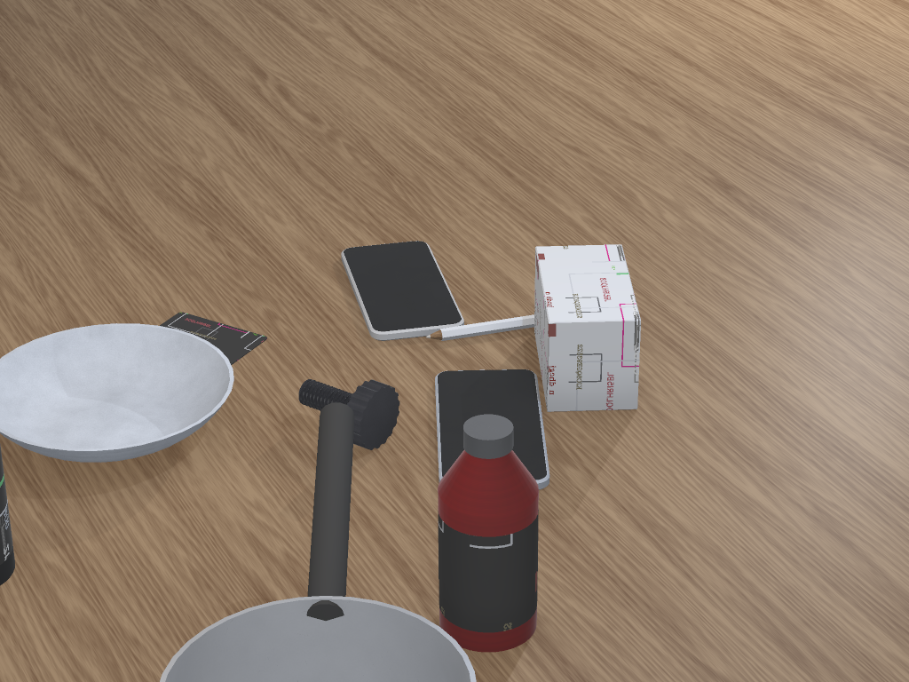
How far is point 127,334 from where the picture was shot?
1.62 metres

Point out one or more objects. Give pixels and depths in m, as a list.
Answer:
- phone (400,289): 1.725 m
- bolt (366,405): 1.500 m

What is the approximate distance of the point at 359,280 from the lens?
1741 millimetres

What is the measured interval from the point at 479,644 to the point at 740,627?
0.542 ft

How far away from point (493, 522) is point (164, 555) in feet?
0.85

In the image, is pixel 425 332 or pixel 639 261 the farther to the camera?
pixel 639 261

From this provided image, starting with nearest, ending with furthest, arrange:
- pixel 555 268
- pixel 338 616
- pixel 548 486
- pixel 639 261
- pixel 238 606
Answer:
pixel 338 616 → pixel 238 606 → pixel 548 486 → pixel 555 268 → pixel 639 261

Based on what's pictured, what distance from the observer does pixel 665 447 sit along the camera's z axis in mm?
1527

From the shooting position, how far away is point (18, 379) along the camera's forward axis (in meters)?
1.57

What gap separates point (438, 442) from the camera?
1521mm

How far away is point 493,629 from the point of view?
130.9 centimetres

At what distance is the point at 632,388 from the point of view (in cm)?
156.4

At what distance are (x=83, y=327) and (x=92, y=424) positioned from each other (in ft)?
0.32

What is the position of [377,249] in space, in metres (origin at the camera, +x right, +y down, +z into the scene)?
(-0.064, -0.076, 1.789)

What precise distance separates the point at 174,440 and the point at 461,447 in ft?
0.66

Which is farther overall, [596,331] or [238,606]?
[596,331]

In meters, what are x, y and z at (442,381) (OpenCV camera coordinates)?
(-0.009, 0.030, 1.595)

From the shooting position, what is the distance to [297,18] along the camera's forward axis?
2.30 metres
